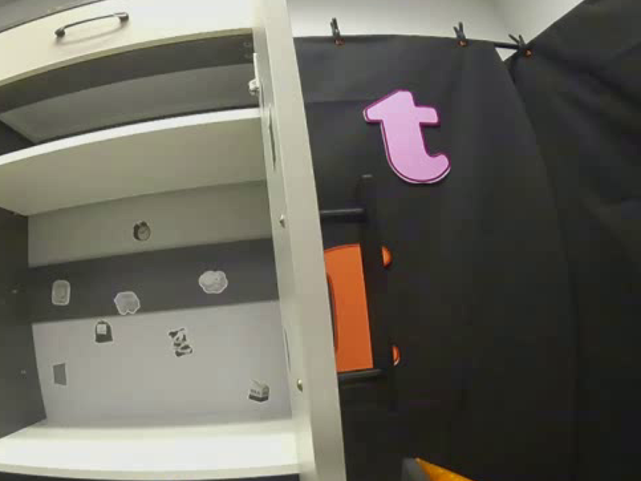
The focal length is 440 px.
From where the camera is, is the spot at pixel (623, 296) the more distant one compared to the spot at pixel (523, 312)? True or false?

False

What's the length of the vector from the spot at pixel (396, 203) to the spot at pixel (603, 296)?

About 56.5 centimetres

How far away does the spot at pixel (603, 296) sit from the point where this was shot?

About 83.8 centimetres

